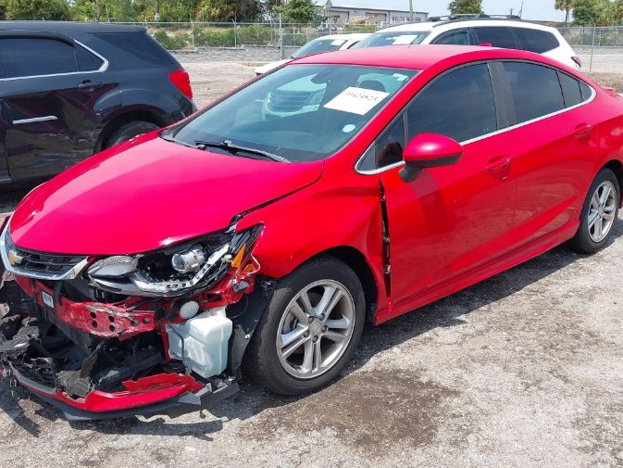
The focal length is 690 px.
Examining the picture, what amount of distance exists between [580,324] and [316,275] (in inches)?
78.1

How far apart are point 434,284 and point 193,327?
161 cm

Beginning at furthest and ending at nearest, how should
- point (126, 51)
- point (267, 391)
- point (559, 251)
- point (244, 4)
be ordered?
point (244, 4) → point (126, 51) → point (559, 251) → point (267, 391)

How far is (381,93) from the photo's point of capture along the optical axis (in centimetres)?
392

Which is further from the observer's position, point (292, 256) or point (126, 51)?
point (126, 51)

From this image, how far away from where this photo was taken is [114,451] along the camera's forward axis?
3.13 meters

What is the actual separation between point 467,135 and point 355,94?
2.42ft

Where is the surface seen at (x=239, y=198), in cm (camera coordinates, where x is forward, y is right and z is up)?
(319, -33, 16)

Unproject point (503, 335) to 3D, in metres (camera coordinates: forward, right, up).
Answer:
(4.18, 1.16, -0.62)

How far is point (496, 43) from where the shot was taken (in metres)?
10.1

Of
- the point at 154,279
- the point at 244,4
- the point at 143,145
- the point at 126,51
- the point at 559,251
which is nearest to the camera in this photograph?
the point at 154,279

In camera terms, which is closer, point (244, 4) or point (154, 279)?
point (154, 279)

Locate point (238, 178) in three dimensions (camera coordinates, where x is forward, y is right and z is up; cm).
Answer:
(336, -35, 27)

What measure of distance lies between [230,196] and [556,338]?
7.29 feet

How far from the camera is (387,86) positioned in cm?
397

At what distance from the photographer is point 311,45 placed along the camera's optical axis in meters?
13.8

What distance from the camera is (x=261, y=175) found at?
3.38 metres

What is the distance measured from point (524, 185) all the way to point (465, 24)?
6.27 metres

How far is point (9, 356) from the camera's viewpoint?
317cm

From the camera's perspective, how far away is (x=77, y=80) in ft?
23.3

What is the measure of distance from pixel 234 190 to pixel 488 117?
188 cm

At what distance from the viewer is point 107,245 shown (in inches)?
118

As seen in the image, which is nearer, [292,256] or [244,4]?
[292,256]
